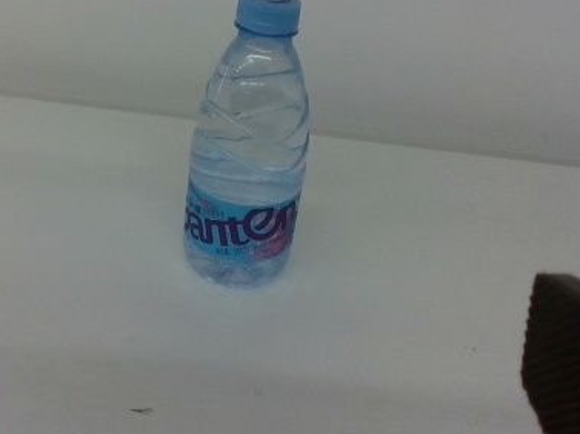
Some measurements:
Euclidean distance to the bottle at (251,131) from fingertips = 23.1 centimeters
